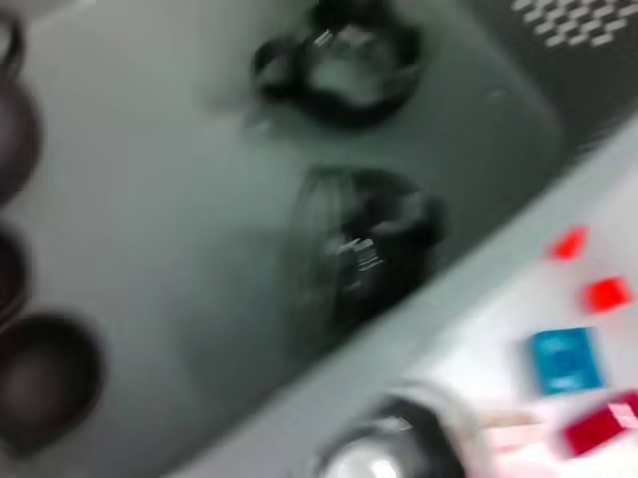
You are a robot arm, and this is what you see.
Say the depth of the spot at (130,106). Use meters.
0.316m.
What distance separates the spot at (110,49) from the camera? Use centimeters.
32.7cm.
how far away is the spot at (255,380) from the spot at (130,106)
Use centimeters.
15.6cm.
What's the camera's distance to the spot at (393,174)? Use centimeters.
32.9cm.
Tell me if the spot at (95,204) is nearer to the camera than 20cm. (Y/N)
N.
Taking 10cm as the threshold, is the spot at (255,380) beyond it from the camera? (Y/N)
Y.
